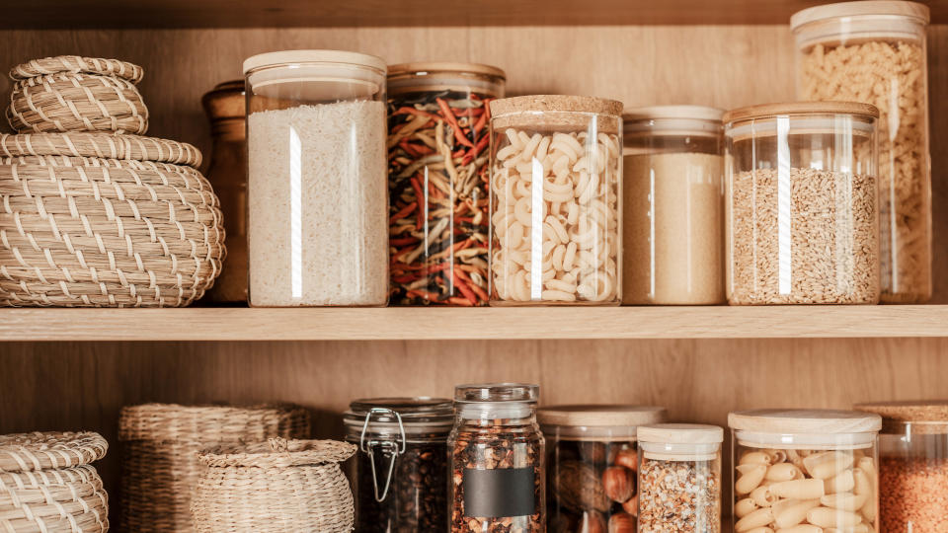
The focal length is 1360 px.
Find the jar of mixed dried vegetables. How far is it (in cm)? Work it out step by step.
Location: (438, 181)
Edges: (436, 303), (442, 64)
Apparent size = √((442 − 436)² + (303 − 64)²) = 239 px
True size ≈ 17.9 cm
Distance from the camera = focal length × true size ÷ apparent size = 1360 × 17.9 ÷ 239 = 101.9 cm
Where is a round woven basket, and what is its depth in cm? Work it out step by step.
Location: (77, 96)
Edges: (10, 95), (141, 99)
Apparent size = √((141 − 10)² + (99 − 95)²) = 131 px
True size ≈ 9.4 cm
Distance from the camera = focal length × true size ÷ apparent size = 1360 × 9.4 ÷ 131 = 97.6 cm
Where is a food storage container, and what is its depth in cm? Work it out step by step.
Location: (317, 179)
Edges: (313, 50), (319, 305)
Apparent size = √((319 − 313)² + (305 − 50)²) = 255 px
True size ≈ 17.9 cm
Distance from the camera = focal length × true size ÷ apparent size = 1360 × 17.9 ÷ 255 = 95.5 cm
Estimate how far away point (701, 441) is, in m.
0.965
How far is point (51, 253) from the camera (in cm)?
94.3
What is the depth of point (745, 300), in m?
0.980
